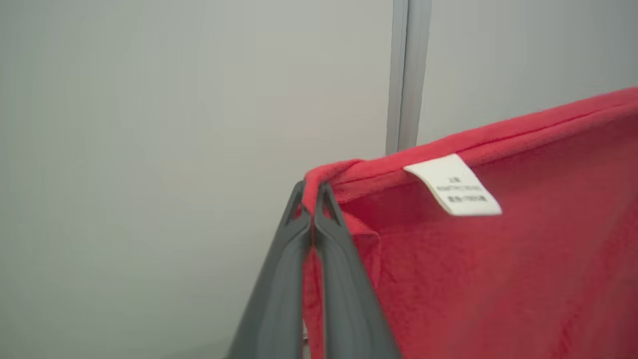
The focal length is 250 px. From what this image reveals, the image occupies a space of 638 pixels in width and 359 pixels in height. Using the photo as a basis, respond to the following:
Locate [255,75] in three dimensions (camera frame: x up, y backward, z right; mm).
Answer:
(151, -377, -95)

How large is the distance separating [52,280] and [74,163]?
236 millimetres

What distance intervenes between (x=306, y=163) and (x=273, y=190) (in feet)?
0.251

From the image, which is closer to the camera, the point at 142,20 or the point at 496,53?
the point at 142,20

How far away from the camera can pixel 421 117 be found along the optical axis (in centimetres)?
46.5

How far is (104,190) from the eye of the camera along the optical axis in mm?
382

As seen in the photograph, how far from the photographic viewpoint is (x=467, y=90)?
465 mm

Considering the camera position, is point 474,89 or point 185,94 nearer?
point 185,94

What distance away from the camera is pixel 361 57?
15.89 inches

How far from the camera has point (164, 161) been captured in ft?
1.278

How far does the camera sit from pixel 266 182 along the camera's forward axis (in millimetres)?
440

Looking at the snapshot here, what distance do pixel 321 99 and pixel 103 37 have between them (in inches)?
12.39

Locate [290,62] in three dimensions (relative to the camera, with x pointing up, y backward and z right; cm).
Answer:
(17.3, -38.1, -4.3)

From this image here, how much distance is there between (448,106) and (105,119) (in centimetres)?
57.8

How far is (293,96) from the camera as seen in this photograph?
0.401m

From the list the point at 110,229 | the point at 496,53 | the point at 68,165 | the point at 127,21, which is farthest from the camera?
the point at 496,53

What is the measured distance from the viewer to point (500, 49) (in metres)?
0.449

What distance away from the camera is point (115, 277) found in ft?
1.425

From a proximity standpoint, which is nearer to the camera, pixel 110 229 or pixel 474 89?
pixel 110 229

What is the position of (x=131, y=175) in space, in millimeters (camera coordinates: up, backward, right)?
(-5, -385, -298)

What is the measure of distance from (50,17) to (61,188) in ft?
0.801

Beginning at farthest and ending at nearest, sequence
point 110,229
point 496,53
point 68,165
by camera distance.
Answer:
point 496,53
point 110,229
point 68,165

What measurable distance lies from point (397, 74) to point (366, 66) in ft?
0.200
